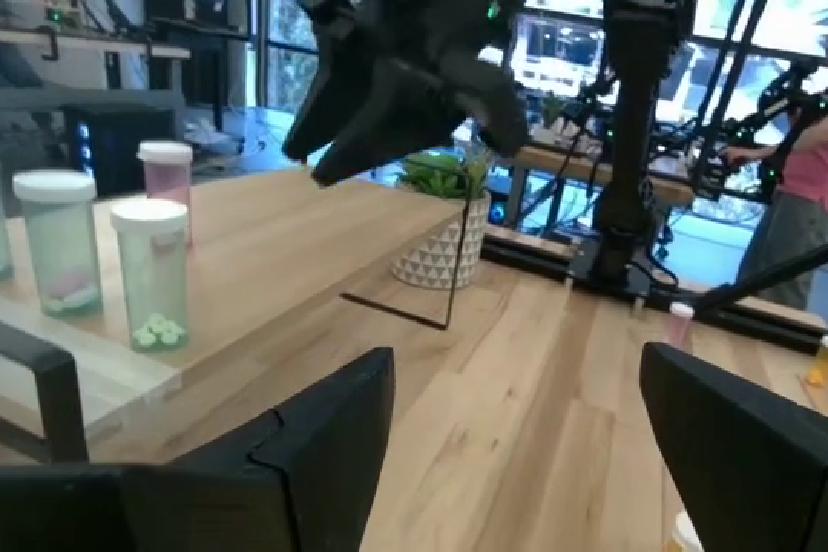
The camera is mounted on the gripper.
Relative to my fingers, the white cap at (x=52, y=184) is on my left.
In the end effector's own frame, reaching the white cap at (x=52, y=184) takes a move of 7.3 in to the left, 0.9 in up and 4.3 in forward.
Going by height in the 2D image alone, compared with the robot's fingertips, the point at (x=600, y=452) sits lower.
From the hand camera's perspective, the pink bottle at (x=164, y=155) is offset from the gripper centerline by 1.0 in up.
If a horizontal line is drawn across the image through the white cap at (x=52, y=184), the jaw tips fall below it.
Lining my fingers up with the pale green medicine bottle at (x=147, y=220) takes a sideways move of 5.4 in to the left.
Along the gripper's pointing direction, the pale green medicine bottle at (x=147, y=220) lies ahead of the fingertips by 3.6 in.
